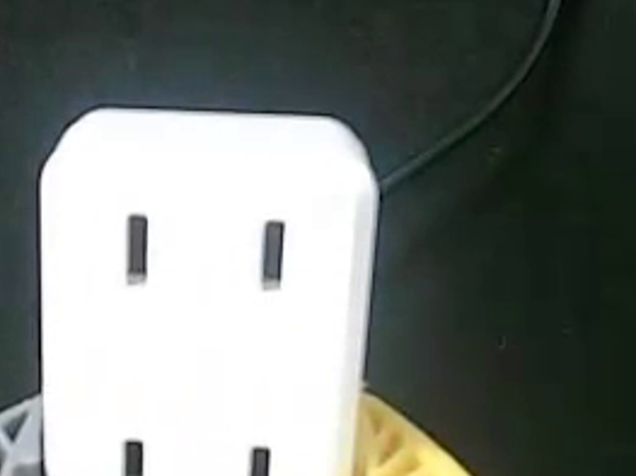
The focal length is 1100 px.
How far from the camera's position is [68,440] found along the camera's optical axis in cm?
10.9

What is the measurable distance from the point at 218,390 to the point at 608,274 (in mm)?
120

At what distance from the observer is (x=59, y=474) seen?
110mm

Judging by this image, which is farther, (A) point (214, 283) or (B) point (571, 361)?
(B) point (571, 361)

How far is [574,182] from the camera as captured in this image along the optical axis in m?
0.22

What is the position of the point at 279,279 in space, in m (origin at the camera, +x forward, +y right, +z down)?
(0.105, -0.004, 0.004)

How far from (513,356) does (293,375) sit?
0.11m

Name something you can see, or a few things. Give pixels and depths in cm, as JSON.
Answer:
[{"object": "white outlet block", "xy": [206, 344], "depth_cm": 10.7}]

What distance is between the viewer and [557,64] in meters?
0.22

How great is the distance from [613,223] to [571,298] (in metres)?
0.02

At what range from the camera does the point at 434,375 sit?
0.680 ft

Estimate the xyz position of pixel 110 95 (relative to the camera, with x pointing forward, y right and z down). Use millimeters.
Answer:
(227, -43, -30)

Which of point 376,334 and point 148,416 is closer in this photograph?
point 148,416

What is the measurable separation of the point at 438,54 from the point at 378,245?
0.134 ft

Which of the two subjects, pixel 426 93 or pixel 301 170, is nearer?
pixel 301 170

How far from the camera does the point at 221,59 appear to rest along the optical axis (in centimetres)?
22.7

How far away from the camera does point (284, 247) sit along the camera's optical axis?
104 mm

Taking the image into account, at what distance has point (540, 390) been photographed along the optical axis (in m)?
0.21
